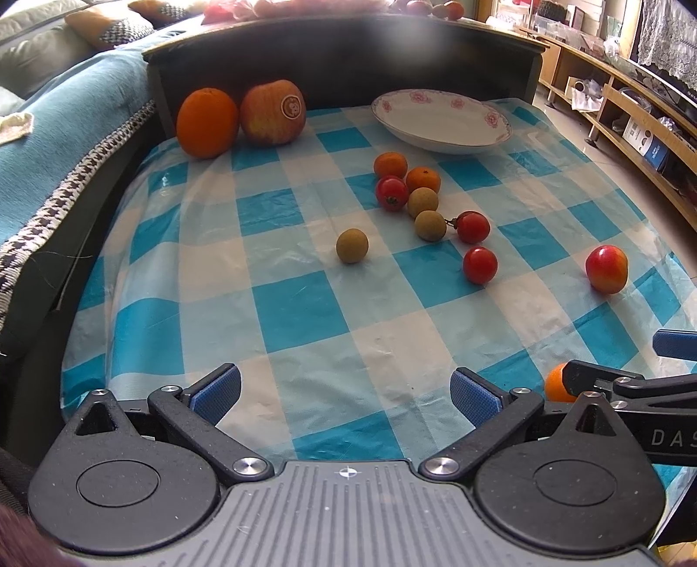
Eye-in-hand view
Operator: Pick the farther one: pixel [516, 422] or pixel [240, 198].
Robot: pixel [240, 198]
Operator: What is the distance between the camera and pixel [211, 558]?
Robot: 3.5 cm
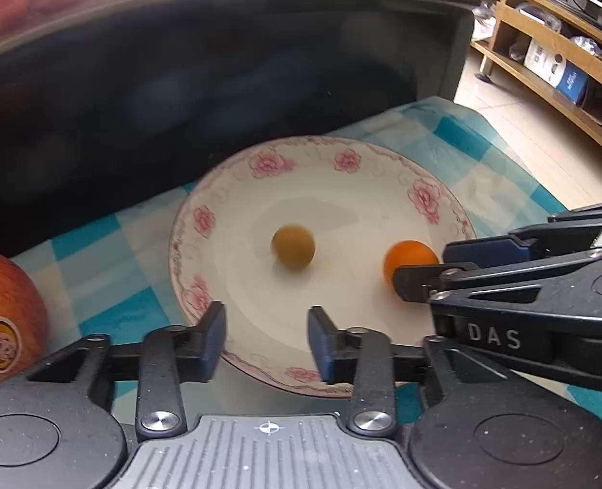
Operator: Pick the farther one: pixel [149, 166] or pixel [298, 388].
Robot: pixel [149, 166]
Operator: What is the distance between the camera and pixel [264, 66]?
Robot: 22.4 cm
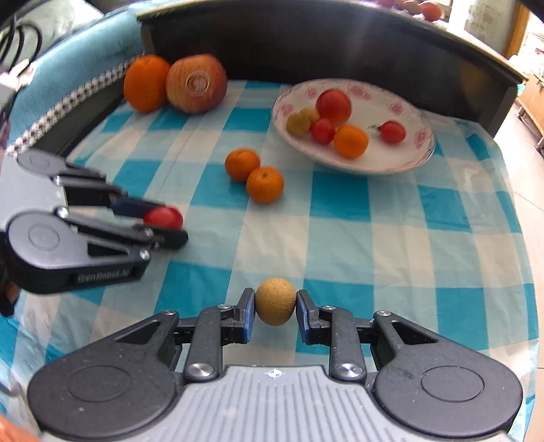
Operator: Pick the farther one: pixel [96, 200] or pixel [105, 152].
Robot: pixel [105, 152]
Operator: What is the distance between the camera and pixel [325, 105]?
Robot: 24.2 cm
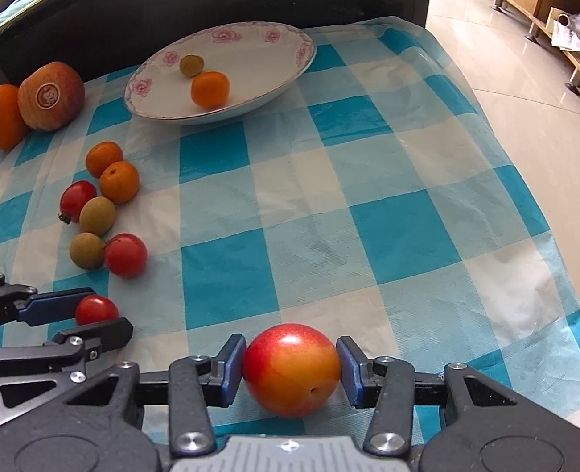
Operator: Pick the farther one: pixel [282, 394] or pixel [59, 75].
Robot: pixel [59, 75]
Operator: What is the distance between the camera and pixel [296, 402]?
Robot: 11.0 cm
